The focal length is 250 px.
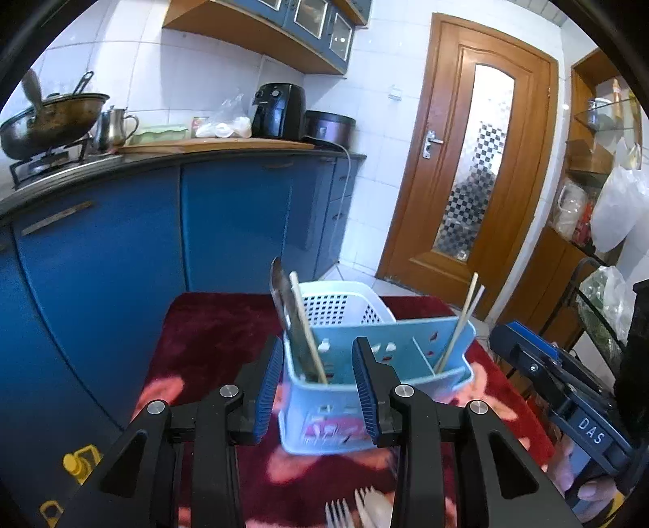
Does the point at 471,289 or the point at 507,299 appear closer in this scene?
the point at 471,289

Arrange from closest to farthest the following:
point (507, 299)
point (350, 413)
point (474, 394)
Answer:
point (350, 413) → point (474, 394) → point (507, 299)

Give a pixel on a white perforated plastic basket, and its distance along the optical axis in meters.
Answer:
[337,305], 0.373 meters

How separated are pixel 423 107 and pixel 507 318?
136.0cm

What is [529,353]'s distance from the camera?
0.340 feet

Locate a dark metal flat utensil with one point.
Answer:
[284, 309]

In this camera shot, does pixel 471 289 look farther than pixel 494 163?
No

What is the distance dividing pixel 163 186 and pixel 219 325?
12.33 inches

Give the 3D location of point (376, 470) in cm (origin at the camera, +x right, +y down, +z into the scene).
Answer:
(6.1, 20.4, 20.6)

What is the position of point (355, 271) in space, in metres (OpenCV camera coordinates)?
(0.250, -0.053, 1.756)

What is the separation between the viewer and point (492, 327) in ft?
4.543

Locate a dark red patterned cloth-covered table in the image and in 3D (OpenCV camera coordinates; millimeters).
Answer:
(203,337), at (-172, 88, 338)

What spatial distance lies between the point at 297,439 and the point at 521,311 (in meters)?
1.451

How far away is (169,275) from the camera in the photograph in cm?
52.3

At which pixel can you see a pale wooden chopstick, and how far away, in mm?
(306,325), 188 mm

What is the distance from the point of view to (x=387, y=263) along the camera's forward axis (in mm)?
1653

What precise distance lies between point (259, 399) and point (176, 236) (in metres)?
0.544

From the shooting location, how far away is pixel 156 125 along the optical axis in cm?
65.2

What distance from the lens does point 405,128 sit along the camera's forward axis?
1237 millimetres

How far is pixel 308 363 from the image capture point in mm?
189

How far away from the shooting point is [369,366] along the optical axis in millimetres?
92
